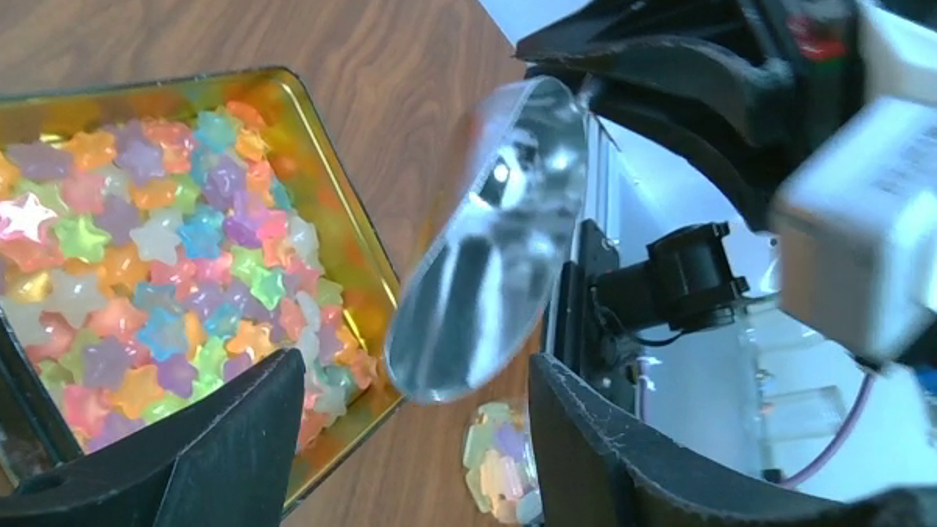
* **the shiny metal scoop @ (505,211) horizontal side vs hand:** Right
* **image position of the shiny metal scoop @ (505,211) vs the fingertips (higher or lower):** Higher
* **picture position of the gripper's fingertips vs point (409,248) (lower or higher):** Lower
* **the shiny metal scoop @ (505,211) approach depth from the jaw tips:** 7.0 cm
